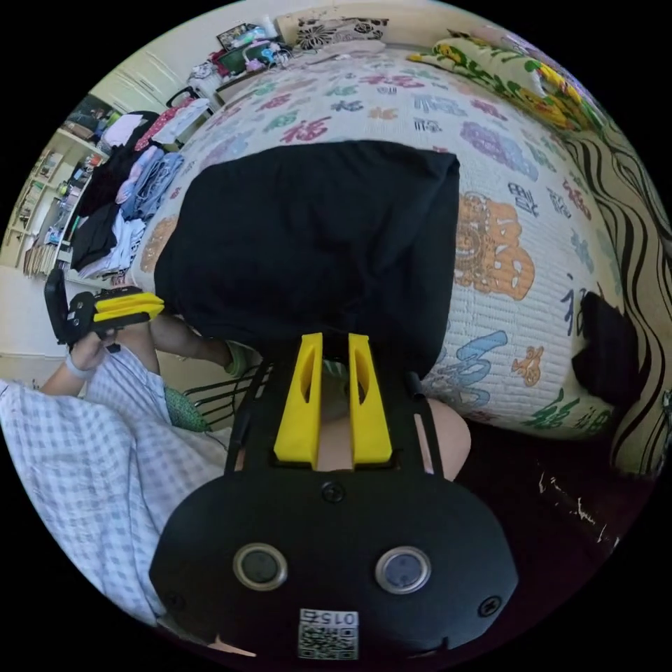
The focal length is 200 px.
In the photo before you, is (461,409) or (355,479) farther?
(461,409)

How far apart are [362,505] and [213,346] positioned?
67.1cm

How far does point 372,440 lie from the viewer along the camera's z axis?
0.063m

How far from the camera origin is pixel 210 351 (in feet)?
1.843

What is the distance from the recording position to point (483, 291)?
0.616 ft

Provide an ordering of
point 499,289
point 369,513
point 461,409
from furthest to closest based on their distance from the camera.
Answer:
point 461,409
point 499,289
point 369,513

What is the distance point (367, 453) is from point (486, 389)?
0.225m

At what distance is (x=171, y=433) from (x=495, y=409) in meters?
0.466

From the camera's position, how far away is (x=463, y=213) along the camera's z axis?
0.635ft

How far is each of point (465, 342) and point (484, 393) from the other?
78mm

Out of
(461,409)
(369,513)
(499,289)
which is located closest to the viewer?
(369,513)

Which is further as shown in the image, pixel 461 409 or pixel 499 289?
pixel 461 409

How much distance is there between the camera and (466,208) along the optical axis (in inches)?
7.59

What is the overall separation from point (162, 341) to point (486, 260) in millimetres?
693

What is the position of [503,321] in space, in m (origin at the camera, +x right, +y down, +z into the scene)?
(0.197, -0.024, 0.182)

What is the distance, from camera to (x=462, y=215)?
0.194m

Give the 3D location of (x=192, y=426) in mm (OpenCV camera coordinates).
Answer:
(-258, 151, 274)

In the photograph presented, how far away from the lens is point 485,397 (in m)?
0.203

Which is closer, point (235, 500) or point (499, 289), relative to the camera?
point (235, 500)

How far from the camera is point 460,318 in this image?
19.2 cm

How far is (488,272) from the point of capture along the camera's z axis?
187 millimetres

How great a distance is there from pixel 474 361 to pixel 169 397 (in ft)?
1.623

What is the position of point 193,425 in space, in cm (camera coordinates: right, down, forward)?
(-25.6, 15.0, 27.5)
